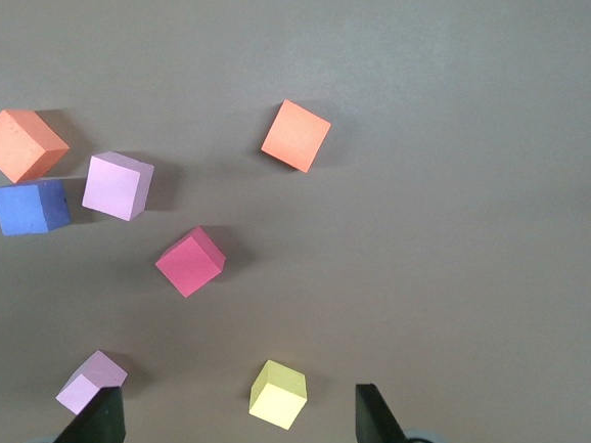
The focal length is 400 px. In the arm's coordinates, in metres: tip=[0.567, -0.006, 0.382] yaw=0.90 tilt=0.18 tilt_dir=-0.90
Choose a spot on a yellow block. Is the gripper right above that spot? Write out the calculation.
Yellow block: at (278, 394)
Spot straight below the gripper: (266, 208)
Error right in the image ≈ 0.016 m
Error up in the image ≈ -0.257 m
Image right, in the arm's axes = (cos(yaw), sin(yaw)) = (cos(0.90), sin(0.90)) = (0.622, 0.783)
Image up, in the arm's axes = (-sin(yaw), cos(yaw)) = (-0.783, 0.622)
Move = error right · image right + error up · image up = 0.016 · (0.622, 0.783) + (-0.257) · (-0.783, 0.622) = (0.211, -0.147) m
Target = tip + move = (0.567, -0.006) + (0.211, -0.147) = (0.778, -0.153) m
Distance to move = √(0.211² + (-0.147)²) = 0.257 m
Lined up (within 0.02 m)? 0.257 ≥ 0.02, so no
